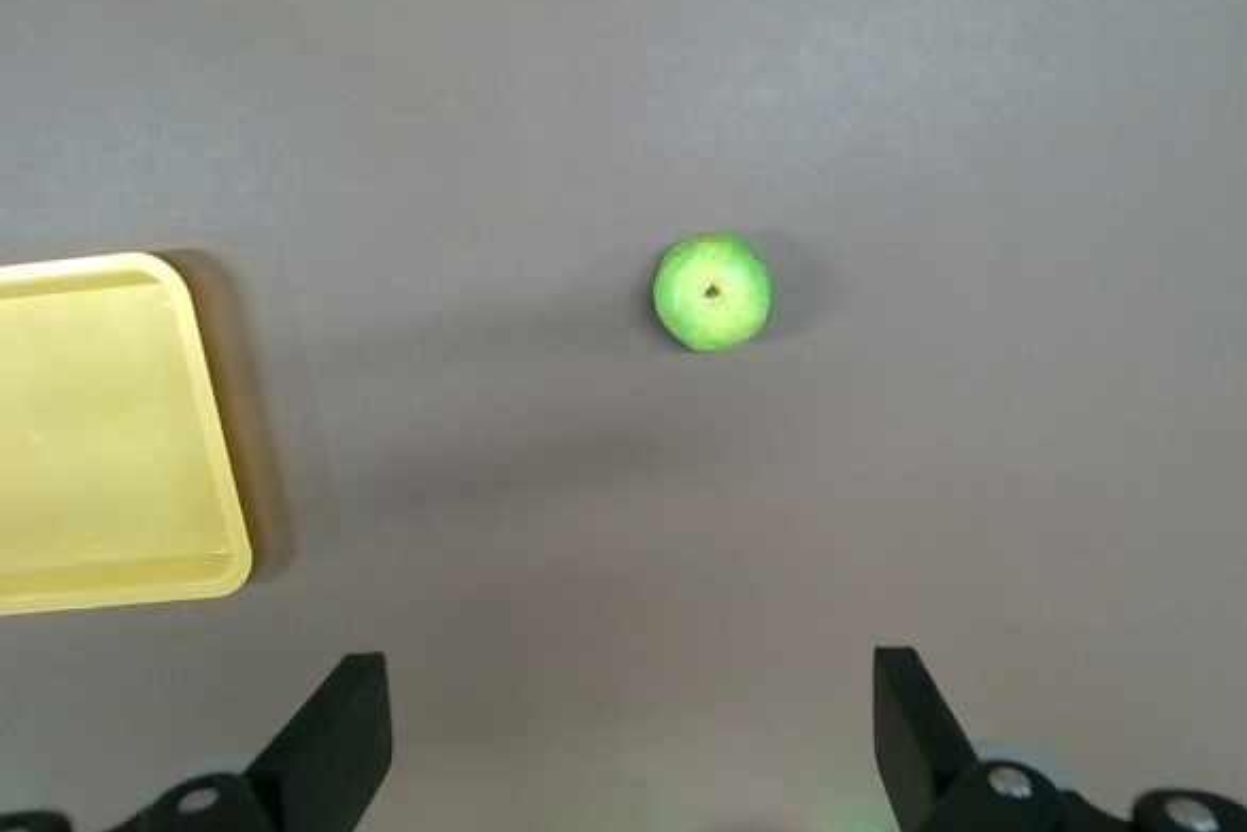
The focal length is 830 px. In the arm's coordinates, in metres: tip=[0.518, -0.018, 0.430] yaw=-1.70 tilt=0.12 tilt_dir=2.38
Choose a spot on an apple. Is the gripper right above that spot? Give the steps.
Apple: pixel (711, 288)
Where the gripper would land: (705, 335)
Offset right in the picture ~ 0.005 m
Offset up in the picture ~ 0.031 m
Picture right, in the arm's axes = (cos(yaw), sin(yaw)) = (cos(-1.70), sin(-1.70)) = (-0.129, -0.992)
Picture up, in the arm's axes = (-sin(yaw), cos(yaw)) = (0.992, -0.129)
Move = offset right * picture right + offset up * picture up = 0.005 * (-0.129, -0.992) + 0.031 * (0.992, -0.129) = (0.030, -0.009) m
Target = tip + move = (0.518, -0.018) + (0.030, -0.009) = (0.548, -0.027) m
Distance to move = sqrt(0.030**2 + (-0.009)**2) = 0.031 m
Lined up (within 0.02 m)? 0.031 >= 0.02, so no
